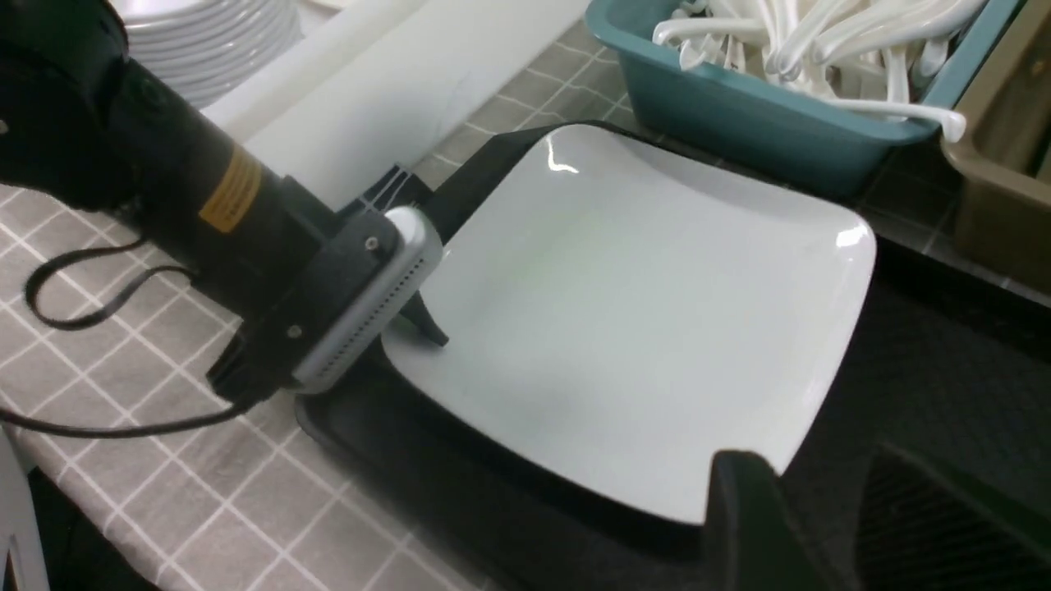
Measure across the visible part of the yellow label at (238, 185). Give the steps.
Real span ~ 3.5 cm
Edges: (215, 227), (253, 158)
Span in the image = sqrt((253 - 215)**2 + (227 - 158)**2) = 79 px
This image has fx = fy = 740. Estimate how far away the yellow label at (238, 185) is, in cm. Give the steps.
Distance = focal length * real span / span in the image = 740 * 3.5 / 79 = 32.8 cm
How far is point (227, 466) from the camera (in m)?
0.419
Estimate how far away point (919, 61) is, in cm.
49.5
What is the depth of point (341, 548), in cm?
38.7
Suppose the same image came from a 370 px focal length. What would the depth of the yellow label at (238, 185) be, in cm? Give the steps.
Distance = focal length * real span / span in the image = 370 * 3.5 / 79 = 16.4 cm
